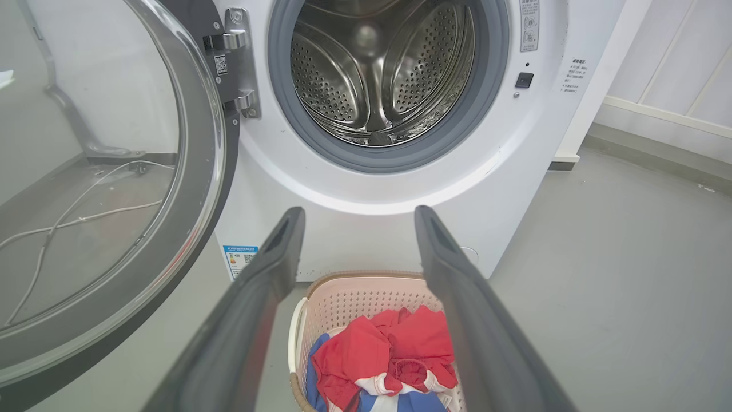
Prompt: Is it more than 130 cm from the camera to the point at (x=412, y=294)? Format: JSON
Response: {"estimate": false}

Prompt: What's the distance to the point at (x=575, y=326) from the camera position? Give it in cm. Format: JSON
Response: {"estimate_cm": 61.9}

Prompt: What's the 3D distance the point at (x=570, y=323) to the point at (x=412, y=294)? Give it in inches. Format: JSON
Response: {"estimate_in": 16.0}

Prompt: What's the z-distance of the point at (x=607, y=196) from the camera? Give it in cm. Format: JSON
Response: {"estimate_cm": 106.3}

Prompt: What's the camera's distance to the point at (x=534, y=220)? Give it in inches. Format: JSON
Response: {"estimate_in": 36.6}

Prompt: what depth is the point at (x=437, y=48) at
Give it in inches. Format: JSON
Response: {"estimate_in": 29.5}

